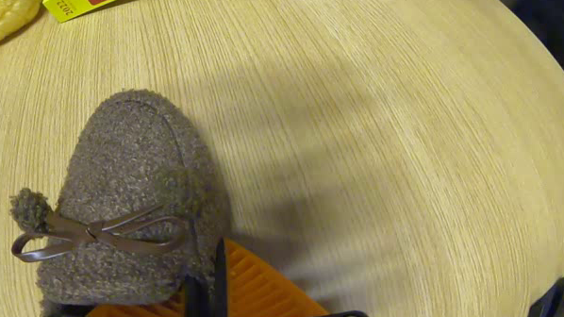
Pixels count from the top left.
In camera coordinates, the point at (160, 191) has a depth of 12.5 cm.
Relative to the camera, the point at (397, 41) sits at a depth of 24.1 cm.
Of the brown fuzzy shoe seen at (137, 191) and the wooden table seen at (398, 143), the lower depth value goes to the brown fuzzy shoe.
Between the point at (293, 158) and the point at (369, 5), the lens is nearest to the point at (293, 158).
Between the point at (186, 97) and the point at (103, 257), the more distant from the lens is the point at (186, 97).
